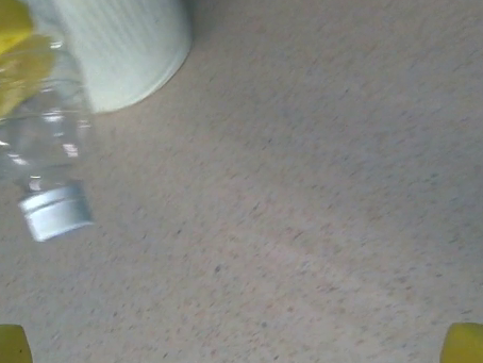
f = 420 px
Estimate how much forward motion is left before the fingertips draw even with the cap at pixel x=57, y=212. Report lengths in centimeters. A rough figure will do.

The cap at pixel x=57, y=212 is 11 cm ahead.

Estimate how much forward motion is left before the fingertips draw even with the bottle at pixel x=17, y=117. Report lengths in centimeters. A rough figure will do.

The bottle at pixel x=17, y=117 is 13 cm ahead.

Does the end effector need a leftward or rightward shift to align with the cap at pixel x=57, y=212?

Confirmed: left.

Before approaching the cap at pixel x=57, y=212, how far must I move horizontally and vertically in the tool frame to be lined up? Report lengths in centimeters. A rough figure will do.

Shift 9 cm to the left and 3 cm down.

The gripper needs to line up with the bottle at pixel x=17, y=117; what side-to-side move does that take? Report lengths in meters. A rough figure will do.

Close to 0.11 m to the left.

